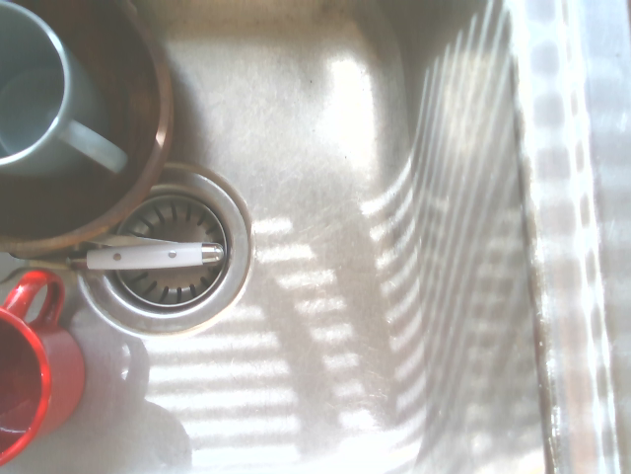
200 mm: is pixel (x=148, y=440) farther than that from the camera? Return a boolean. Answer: True
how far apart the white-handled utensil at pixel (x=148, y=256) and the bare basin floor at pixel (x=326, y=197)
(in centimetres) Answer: Roughly 12.5 cm.
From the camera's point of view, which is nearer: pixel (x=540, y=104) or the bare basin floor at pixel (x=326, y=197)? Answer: Going with pixel (x=540, y=104).
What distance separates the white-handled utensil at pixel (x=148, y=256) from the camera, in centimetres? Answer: Estimated at 39.5 cm.
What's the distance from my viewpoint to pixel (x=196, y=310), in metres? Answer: 0.404 m from the camera.
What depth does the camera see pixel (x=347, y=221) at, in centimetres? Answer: The camera is 40.4 cm from pixel (x=347, y=221).
